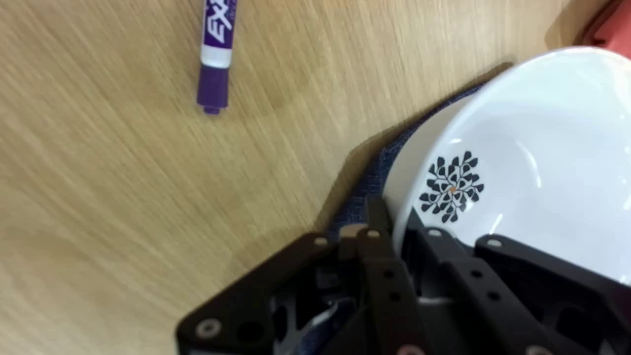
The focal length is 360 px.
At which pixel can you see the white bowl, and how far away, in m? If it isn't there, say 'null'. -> (527, 158), 0.197 metres
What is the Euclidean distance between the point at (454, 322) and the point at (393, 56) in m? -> 0.217
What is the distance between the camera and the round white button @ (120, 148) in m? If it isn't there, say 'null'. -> null
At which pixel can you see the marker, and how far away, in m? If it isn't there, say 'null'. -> (216, 56), 0.202 metres
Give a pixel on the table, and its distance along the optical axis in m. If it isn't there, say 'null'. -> (122, 173), 0.225 metres
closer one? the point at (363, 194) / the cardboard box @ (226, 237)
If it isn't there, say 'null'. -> null
